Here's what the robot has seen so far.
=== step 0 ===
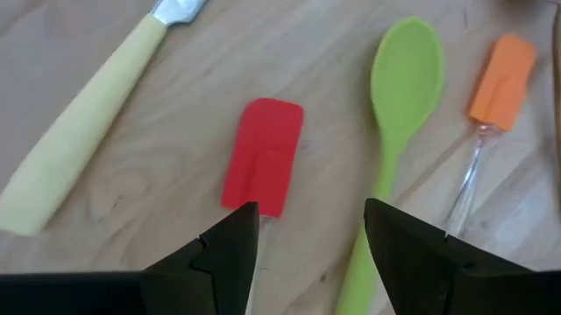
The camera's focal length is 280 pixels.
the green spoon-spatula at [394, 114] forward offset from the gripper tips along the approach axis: 5.1cm
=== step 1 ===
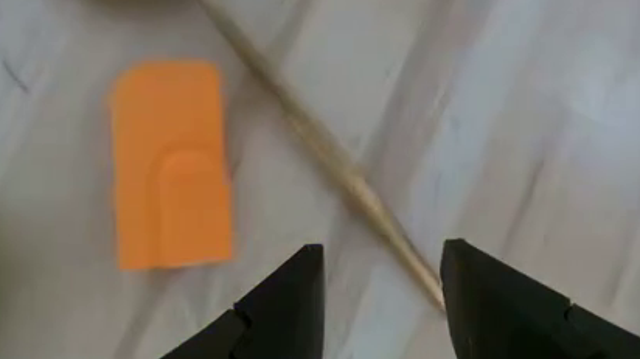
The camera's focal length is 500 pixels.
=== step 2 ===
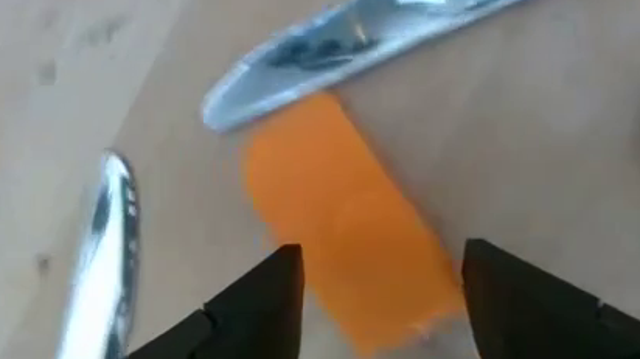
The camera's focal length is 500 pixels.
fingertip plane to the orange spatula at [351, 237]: 0.7cm
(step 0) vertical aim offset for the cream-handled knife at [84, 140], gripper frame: Up by 2.3cm
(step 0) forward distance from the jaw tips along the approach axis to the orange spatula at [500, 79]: 8.3cm
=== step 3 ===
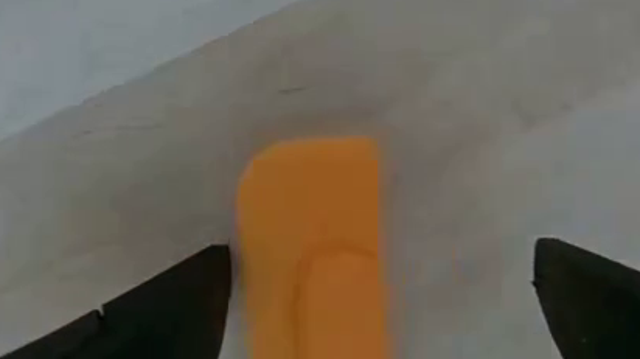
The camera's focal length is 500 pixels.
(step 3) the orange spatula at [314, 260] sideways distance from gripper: Left by 1.4cm
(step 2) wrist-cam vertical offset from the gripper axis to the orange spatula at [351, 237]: Up by 0.2cm
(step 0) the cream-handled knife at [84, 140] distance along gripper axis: 1.8cm
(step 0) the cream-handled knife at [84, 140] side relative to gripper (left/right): Left
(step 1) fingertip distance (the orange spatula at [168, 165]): 6.9cm
